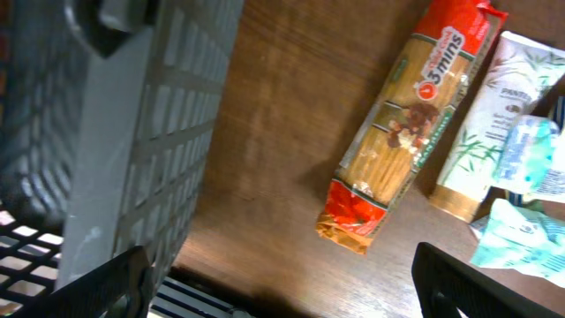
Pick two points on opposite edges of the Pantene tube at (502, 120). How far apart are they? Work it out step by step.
Real span ≈ 20.9 cm
Opposite edges: (460, 217), (537, 43)
Apparent span = sqrt((537 - 460)^2 + (217 - 43)^2) = 190 px
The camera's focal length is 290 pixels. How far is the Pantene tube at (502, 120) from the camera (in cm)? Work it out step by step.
Depth = focal length * real span / apparent span = 290 * 20.9 / 190 = 31.9 cm
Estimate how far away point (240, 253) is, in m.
0.378
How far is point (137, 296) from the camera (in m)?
0.087
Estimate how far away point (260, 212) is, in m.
0.368
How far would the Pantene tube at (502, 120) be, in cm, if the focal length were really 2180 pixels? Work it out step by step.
Depth = focal length * real span / apparent span = 2180 * 20.9 / 190 = 239.8 cm
